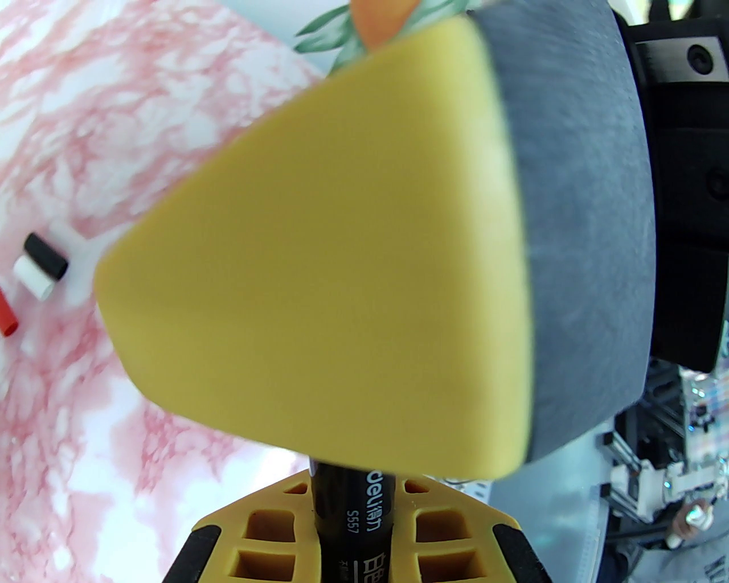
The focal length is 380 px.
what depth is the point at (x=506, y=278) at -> Roughly 2.4cm from the viewpoint.
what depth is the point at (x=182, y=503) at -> Roughly 19.3cm from the viewpoint.
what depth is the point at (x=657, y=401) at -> Roughly 230.4cm from the viewpoint.
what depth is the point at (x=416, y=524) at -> Roughly 6.7cm from the viewpoint.
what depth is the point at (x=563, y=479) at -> Roughly 45.7cm from the viewpoint.
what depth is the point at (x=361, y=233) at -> Roughly 2.4cm from the viewpoint.
